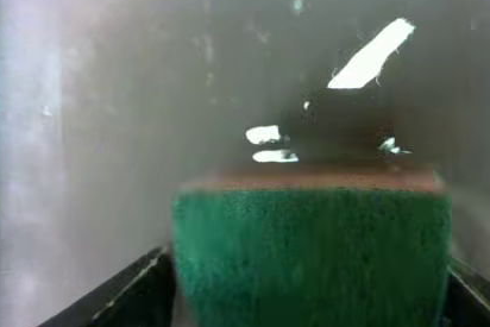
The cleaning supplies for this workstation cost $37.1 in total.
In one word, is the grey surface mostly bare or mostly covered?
Bare
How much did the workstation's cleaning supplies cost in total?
The cleaning supplies cost $37.1 in total.
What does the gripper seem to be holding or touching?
It seems to be holding a green, sponge-like block.
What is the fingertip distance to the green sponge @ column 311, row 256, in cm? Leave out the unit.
2.9
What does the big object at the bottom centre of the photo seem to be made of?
Sponge or foam
